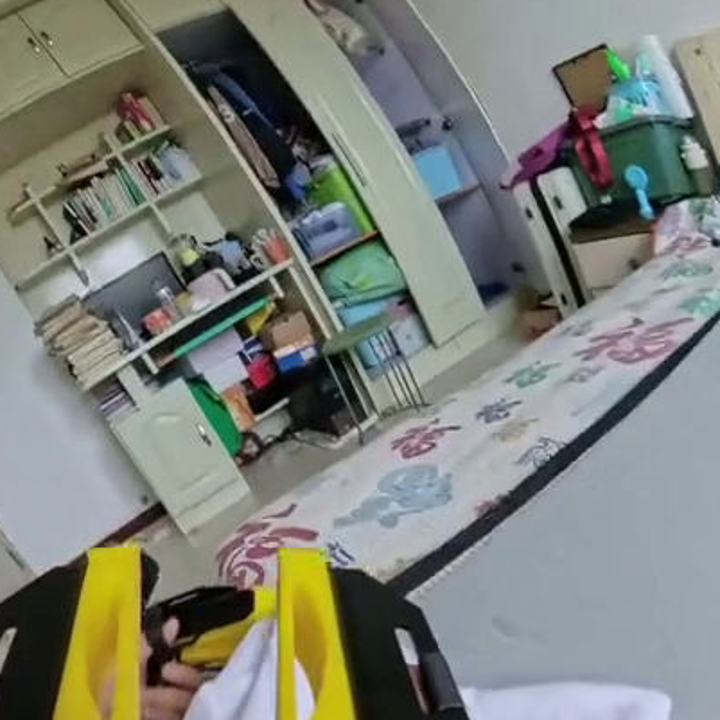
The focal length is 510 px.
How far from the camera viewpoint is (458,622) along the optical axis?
0.35 m

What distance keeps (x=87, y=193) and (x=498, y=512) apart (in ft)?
8.11

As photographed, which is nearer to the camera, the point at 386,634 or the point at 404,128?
the point at 386,634

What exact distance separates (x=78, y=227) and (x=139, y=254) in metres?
0.33

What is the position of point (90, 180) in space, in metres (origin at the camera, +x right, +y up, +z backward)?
(-1.197, 0.958, -2.289)

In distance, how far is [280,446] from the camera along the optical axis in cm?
259.8

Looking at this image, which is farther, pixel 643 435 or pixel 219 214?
pixel 219 214

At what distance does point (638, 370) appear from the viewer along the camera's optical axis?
2.214ft

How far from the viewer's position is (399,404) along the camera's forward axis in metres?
2.35

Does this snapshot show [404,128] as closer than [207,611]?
No

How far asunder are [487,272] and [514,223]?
346 millimetres

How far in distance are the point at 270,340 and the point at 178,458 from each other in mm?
678

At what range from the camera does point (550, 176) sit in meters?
1.92

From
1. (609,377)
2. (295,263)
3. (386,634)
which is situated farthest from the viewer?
(295,263)

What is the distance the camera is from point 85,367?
6.342 ft

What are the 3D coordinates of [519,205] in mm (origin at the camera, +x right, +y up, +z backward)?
(635, 629, -2066)

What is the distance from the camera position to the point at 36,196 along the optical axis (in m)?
2.20

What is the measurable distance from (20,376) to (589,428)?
2576 mm

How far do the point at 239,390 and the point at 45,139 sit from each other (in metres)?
1.62

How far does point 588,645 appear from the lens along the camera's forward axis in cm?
28.4

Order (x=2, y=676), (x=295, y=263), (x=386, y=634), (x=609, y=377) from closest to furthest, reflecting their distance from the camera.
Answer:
(x=2, y=676) → (x=386, y=634) → (x=609, y=377) → (x=295, y=263)

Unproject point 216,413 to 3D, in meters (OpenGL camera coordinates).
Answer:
(-0.643, -0.227, -2.273)

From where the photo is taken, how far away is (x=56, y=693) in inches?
2.18
